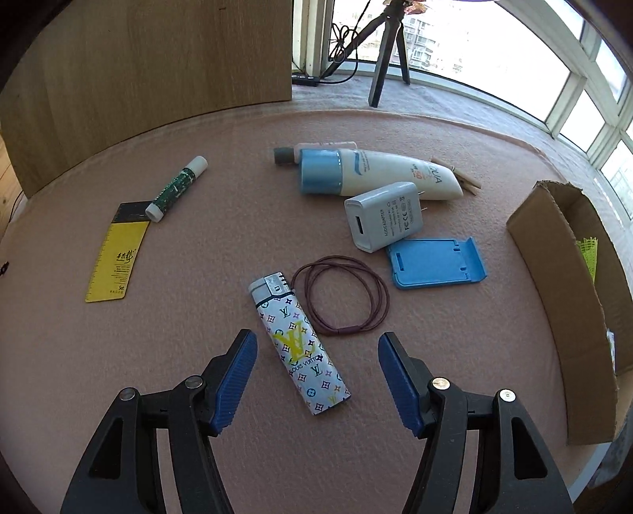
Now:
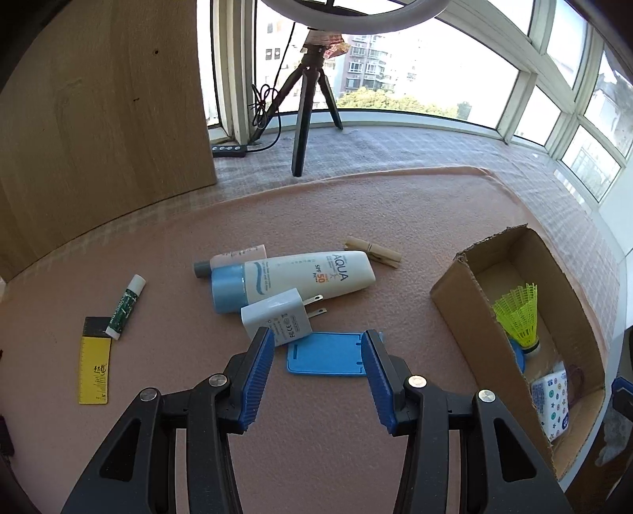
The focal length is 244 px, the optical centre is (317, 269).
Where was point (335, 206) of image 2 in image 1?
[414, 135]
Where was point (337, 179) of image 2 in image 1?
[413, 116]
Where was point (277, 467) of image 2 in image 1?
[357, 388]
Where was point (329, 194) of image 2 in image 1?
[407, 125]
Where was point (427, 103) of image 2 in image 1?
[485, 81]
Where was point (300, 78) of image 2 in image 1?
[381, 24]
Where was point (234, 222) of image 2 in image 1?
[314, 128]
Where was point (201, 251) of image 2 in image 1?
[277, 145]
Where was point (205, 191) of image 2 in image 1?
[278, 105]
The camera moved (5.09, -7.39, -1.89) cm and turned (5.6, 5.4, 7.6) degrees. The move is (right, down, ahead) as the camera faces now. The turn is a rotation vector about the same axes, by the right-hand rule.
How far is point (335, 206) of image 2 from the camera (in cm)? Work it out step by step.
Same point in image 1: (414, 135)
Lens distortion: too large to triangulate
Estimated depth: about 29.1 cm
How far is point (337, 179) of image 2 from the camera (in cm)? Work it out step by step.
Same point in image 1: (413, 116)
Lens distortion: too large to triangulate
Estimated depth: about 32.1 cm
